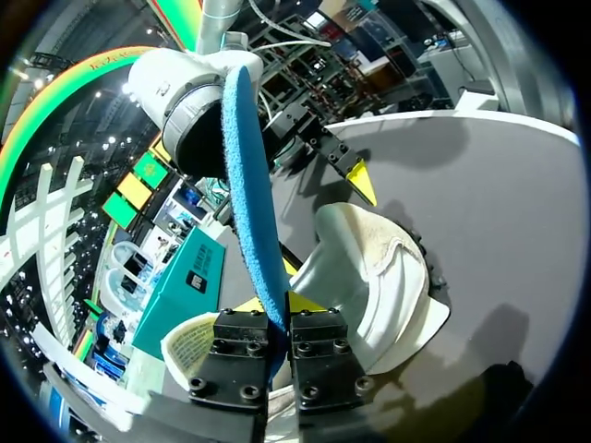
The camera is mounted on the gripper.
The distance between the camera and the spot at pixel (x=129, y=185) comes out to 497.3 cm.
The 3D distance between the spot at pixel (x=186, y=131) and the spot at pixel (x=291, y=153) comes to 52.6 cm.
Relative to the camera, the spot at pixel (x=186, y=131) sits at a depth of 9.9 cm.
